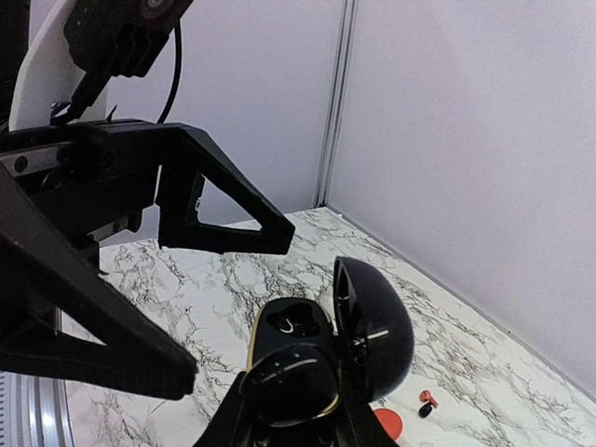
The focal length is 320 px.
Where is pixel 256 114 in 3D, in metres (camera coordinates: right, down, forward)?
(-0.082, -0.267, 0.765)

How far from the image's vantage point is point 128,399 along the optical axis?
1.086 feet

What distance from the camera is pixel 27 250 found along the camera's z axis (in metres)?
0.052

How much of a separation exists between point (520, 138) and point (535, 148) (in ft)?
0.115

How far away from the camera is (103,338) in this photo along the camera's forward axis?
6.0 cm

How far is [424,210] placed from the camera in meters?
0.688

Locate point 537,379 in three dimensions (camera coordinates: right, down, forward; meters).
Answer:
(0.434, 0.276, 0.397)

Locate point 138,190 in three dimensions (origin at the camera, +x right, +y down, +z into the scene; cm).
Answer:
(-7.6, -1.6, 14.9)

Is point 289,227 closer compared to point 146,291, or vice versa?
point 289,227

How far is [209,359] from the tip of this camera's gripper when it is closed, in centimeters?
37.0

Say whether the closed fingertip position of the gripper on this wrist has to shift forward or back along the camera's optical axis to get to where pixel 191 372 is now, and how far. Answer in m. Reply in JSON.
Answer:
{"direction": "back", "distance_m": 0.031}

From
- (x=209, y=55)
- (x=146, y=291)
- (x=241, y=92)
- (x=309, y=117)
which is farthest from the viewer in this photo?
(x=309, y=117)

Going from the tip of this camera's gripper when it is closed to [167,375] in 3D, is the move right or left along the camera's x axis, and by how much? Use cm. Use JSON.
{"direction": "left", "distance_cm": 2.9}

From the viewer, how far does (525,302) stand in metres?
0.495

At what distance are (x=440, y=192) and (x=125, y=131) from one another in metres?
0.660

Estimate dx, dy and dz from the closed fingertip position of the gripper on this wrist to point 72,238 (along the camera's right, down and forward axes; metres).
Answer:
(-0.094, -0.044, 0.022)

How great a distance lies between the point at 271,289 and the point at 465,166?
0.457 m

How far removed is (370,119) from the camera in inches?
30.82

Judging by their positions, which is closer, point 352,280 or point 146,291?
point 352,280

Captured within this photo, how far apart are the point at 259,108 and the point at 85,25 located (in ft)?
2.371

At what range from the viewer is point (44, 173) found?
0.098 metres

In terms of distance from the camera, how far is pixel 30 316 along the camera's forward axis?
7.3 cm

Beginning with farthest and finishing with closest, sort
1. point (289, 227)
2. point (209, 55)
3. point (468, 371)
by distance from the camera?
point (209, 55)
point (468, 371)
point (289, 227)

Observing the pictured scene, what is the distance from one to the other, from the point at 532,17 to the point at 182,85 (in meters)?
0.722

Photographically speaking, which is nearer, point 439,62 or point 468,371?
point 468,371

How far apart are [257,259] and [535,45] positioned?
0.693 meters

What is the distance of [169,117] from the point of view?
648 mm
